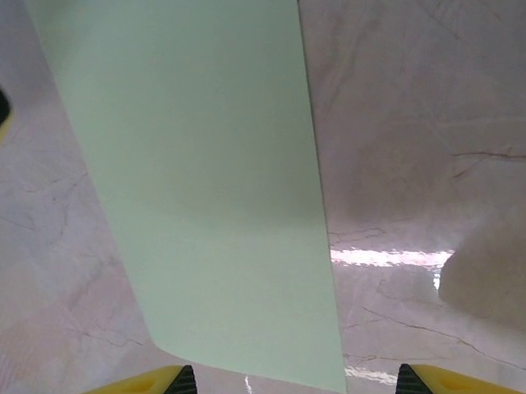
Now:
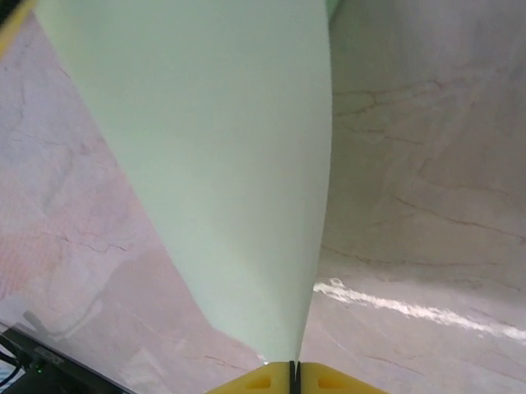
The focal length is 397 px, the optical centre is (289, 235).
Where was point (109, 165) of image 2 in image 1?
[133, 275]
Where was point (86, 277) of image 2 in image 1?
[101, 369]
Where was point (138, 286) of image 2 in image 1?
hidden
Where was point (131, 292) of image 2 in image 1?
hidden
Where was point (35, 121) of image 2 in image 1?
[73, 238]
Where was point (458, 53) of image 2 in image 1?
[392, 213]
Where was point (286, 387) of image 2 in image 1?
on the gripper
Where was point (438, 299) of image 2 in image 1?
hidden
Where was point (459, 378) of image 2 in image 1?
out of view
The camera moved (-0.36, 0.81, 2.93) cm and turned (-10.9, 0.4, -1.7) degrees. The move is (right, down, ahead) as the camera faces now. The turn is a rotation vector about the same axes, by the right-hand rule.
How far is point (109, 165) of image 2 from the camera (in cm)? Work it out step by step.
In image 1: (133, 275)
Lens distortion: small
Corrected for the turn = (133, 275) rotated by (10.9, -0.4, 1.7) degrees = (130, 195)
Disparity in y = 195 - 165 = 30 px
Pixels from centre = 195 - 235 = -40 px
Depth = (focal length * move down - pixels from centre * move ahead) / disparity = (397 * 0.81 - (-40) * 2.93) / 30 = (321.57 - (-117.2)) / 30 = 438.77 / 30 = 14.6 cm
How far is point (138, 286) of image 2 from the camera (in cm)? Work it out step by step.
In image 1: hidden, so can't triangulate
Depth by eye: about 19.2 cm
